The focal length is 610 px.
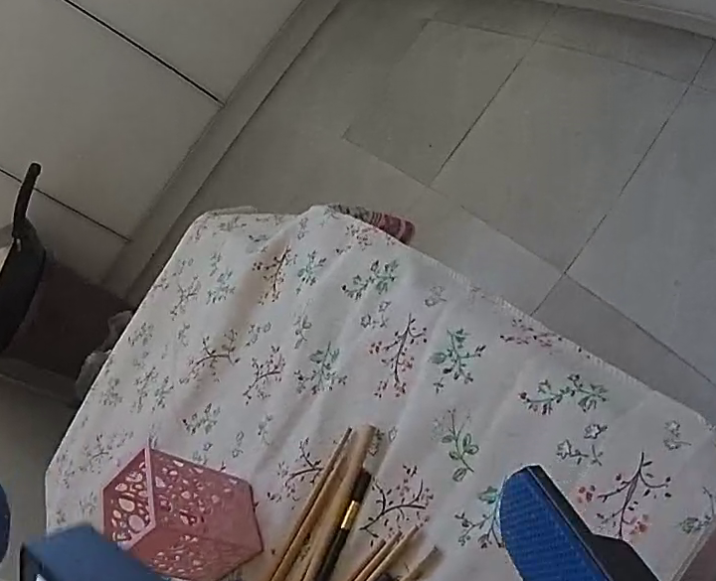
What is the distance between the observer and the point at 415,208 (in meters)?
0.911

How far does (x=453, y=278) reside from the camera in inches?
17.82

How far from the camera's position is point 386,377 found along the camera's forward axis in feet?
1.421

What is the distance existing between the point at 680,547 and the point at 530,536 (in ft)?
0.682

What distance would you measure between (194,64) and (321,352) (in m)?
1.052

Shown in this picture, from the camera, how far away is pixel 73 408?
1.357 meters

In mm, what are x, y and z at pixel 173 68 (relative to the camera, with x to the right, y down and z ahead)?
(-406, -513, 1287)

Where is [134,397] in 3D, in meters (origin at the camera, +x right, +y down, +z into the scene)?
(-0.255, 0.124, 0.664)

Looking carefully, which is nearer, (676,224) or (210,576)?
(210,576)

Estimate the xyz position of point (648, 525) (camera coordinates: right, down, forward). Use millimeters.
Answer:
(149, 113, 264)

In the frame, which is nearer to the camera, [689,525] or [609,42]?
[689,525]

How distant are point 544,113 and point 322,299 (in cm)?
48.4

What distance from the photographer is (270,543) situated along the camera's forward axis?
16.95 inches

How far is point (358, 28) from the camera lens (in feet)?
4.230

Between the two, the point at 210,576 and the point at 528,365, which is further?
the point at 210,576

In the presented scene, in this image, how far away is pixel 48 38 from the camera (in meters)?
1.115

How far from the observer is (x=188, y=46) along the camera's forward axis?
1280 millimetres

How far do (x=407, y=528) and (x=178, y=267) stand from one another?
0.479m

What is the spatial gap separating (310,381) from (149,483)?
152 millimetres

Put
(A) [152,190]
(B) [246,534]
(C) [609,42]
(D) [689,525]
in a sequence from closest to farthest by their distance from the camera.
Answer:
1. (D) [689,525]
2. (B) [246,534]
3. (C) [609,42]
4. (A) [152,190]

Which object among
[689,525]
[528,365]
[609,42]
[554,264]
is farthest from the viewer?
[609,42]

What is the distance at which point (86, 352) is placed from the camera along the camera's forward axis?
3.954ft

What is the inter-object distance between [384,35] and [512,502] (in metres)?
1.230
